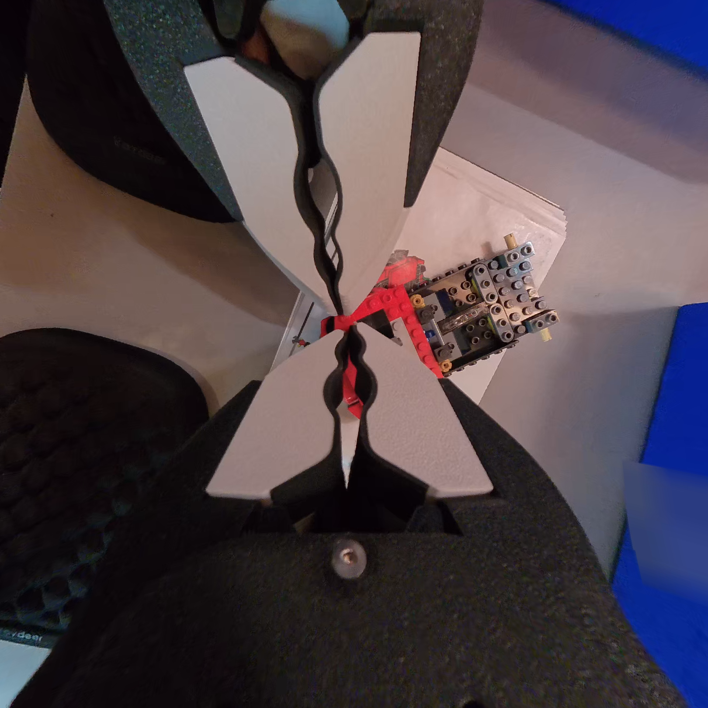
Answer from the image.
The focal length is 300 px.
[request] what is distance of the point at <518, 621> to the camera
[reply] Depth: 1.7 in.
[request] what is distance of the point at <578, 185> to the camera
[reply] Depth: 7.0 in.
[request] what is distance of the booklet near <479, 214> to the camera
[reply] Depth: 6.9 in.
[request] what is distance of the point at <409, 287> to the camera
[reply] Depth: 6.9 in.
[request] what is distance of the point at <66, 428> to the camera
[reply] Depth: 6.1 in.
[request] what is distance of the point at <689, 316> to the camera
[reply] Depth: 7.3 in.
